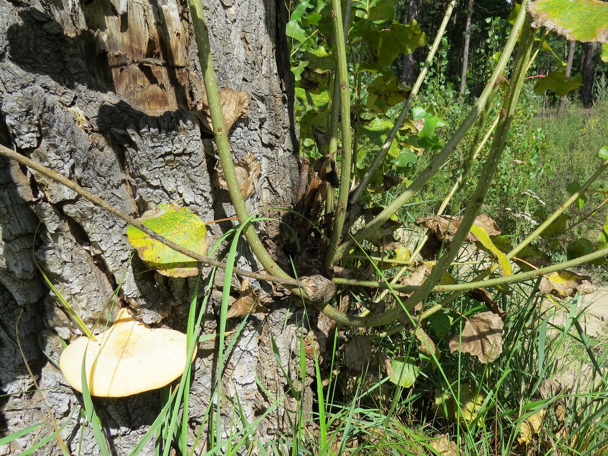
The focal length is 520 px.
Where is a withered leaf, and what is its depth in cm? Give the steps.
Pixel: (453, 225)
Endpoints: (414, 222), (499, 229)
Size in the image = √((499 − 414)² + (229 − 222)²) = 85 px
True size ≈ 9.2 cm
Depth = focal length × true size ÷ size in the image = 520 × 9.2 ÷ 85 = 56.3 cm
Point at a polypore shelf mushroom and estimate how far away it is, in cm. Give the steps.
Pixel: (125, 358)
Endpoints: (60, 367), (195, 349)
Size in the image = √((195 − 60)² + (367 − 349)²) = 136 px
True size ≈ 11.8 cm
Depth = focal length × true size ÷ size in the image = 520 × 11.8 ÷ 136 = 45.1 cm
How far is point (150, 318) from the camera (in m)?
0.51
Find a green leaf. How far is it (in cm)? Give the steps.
Pixel: (173, 231)
Endpoints: (128, 225), (206, 252)
Size in the image = √((206 − 128)² + (252 − 225)²) = 83 px
True size ≈ 7.2 cm
Depth = focal length × true size ÷ size in the image = 520 × 7.2 ÷ 83 = 45.1 cm
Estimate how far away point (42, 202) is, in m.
0.45
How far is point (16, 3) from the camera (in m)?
0.42
